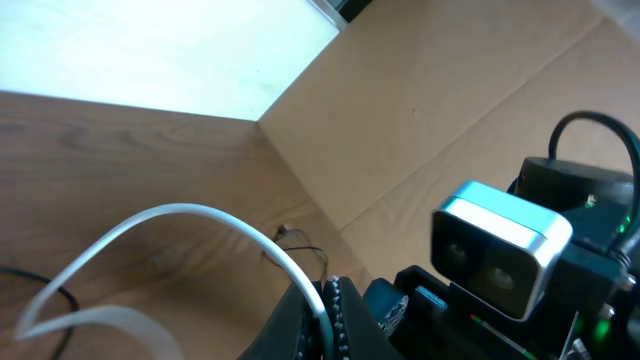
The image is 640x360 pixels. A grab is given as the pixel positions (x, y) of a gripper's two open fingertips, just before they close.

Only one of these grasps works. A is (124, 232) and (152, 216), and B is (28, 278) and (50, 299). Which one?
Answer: A

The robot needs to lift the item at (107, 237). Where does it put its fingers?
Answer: [[69, 249], [92, 270]]

